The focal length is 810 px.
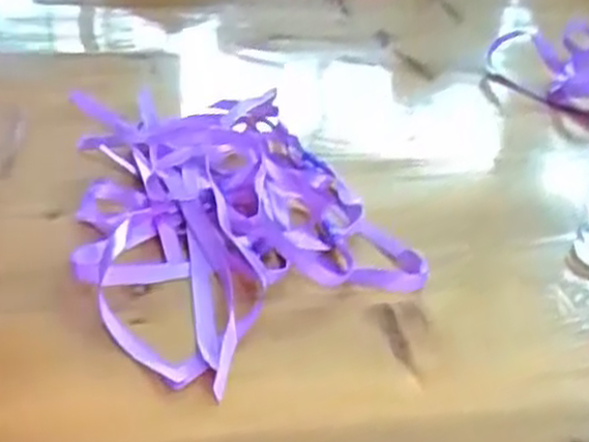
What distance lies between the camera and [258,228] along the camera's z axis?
1.543ft

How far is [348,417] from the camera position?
37.9 cm

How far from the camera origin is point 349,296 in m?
0.450

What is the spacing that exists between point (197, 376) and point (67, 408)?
2.50 inches

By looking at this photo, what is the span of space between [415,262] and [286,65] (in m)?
0.331

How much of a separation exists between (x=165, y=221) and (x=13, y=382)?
14.5 cm

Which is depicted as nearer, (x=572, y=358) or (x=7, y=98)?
(x=572, y=358)

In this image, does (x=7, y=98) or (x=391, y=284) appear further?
(x=7, y=98)

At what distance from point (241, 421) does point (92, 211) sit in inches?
6.85

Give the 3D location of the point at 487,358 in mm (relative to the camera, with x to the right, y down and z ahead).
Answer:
(97, 70, 423)

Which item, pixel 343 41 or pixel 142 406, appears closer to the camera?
pixel 142 406

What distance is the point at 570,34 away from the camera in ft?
2.506

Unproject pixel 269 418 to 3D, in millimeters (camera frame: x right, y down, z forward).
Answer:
(-12, 91, 371)

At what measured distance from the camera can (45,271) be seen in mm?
436

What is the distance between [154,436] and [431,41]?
1.892 ft

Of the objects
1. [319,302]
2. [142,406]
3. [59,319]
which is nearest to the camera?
[142,406]

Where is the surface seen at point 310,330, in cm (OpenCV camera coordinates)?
(0.8, 5.8, 42.8)

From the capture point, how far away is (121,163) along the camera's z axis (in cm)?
52.5

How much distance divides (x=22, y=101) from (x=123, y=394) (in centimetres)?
32.0

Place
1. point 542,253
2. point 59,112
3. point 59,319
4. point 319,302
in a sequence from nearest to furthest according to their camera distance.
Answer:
point 59,319
point 319,302
point 542,253
point 59,112

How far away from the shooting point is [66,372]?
374 mm

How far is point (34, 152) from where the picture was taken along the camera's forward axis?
0.527 meters

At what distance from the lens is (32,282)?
1.403 ft
